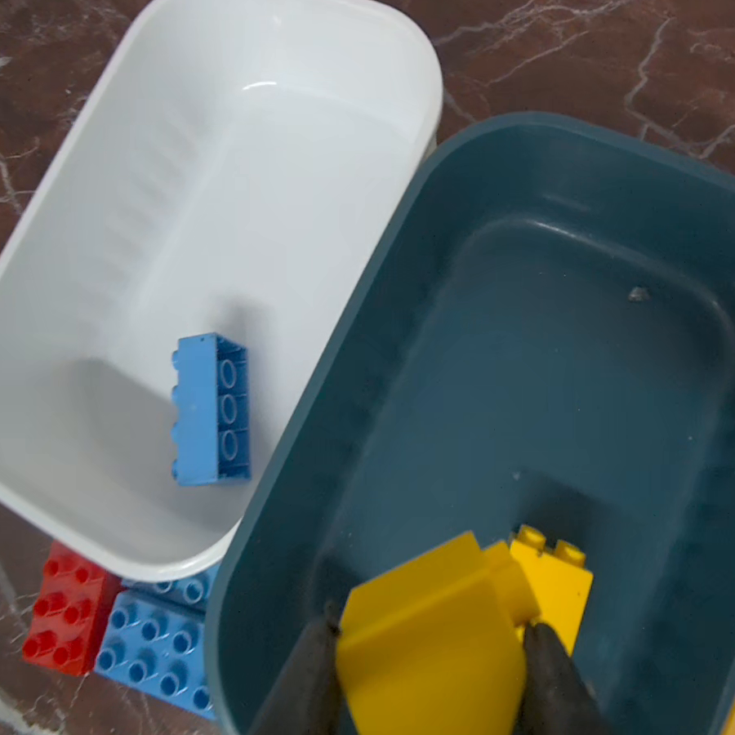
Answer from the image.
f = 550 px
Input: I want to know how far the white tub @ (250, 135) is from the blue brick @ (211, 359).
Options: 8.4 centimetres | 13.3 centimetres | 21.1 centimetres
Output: 13.3 centimetres
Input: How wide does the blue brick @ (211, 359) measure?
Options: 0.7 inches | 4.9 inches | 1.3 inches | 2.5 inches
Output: 1.3 inches
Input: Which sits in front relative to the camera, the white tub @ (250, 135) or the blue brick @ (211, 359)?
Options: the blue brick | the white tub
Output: the blue brick
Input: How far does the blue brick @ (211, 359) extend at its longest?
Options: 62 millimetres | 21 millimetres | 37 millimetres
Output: 62 millimetres
